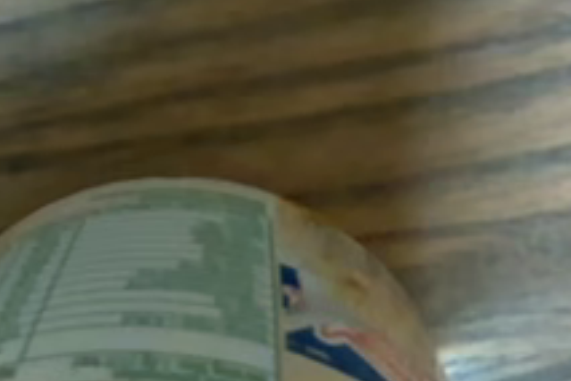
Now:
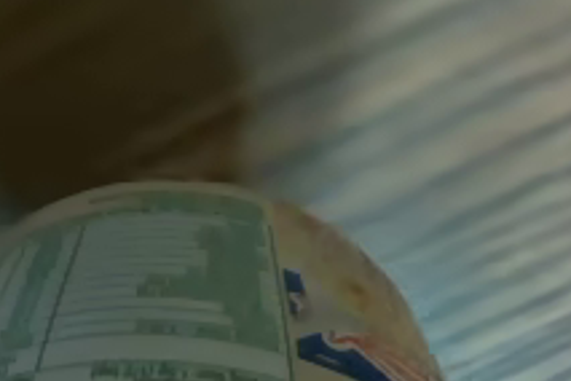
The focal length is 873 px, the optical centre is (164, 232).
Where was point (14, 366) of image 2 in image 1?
on the gripper
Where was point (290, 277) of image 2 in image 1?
on the gripper
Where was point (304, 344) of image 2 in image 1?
on the gripper
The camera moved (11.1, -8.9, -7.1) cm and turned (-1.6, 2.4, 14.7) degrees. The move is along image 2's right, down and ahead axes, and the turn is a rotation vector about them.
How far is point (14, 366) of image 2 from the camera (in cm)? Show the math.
Same point in image 1: it moves with the camera, so can't triangulate
Depth ≈ 7.3 cm
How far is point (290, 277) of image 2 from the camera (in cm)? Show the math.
Same point in image 1: it moves with the camera, so can't triangulate
Depth ≈ 8.6 cm
